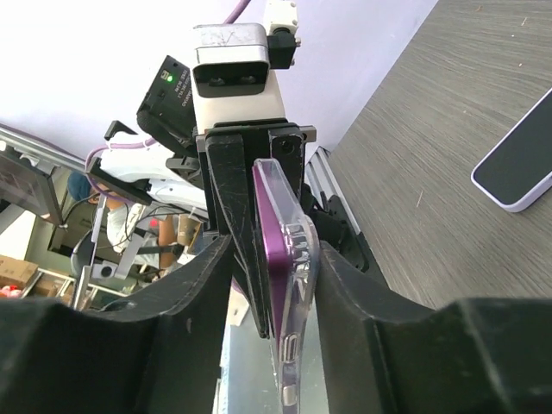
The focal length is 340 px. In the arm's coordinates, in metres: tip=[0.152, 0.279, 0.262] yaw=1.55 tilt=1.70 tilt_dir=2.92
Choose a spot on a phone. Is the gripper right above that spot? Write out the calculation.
Phone: at (514, 172)
Going straight down, the gripper lands: right of the picture
Error right in the picture ≈ 0.071 m, after correcting for the viewing angle (in raw pixels, the point is left of the landing spot)
Error up in the picture ≈ 0.168 m
Picture right, in the arm's axes = (cos(yaw), sin(yaw)) = (cos(1.55), sin(1.55)) = (0.021, 1.000)
Picture up, in the arm's axes = (-sin(yaw), cos(yaw)) = (-1.000, 0.021)
Move = error right × picture right + error up × picture up = 0.071 × (0.021, 1.000) + 0.168 × (-1.000, 0.021) = (-0.167, 0.075) m
Target = tip + move = (0.152, 0.279) + (-0.167, 0.075) = (-0.015, 0.354) m
Length of the move = √((-0.167)² + 0.075²) = 0.183 m
Lined up (within 0.02 m)? 0.183 ≥ 0.02, so no
